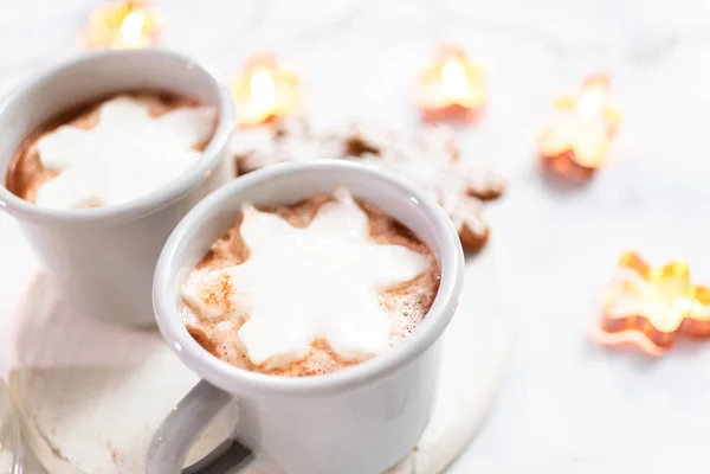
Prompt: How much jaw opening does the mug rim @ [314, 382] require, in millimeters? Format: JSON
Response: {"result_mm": 83}

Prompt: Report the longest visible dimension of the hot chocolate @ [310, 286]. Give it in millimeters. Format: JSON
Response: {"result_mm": 71}

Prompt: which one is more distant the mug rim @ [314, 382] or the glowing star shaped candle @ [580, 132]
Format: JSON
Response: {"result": "glowing star shaped candle"}

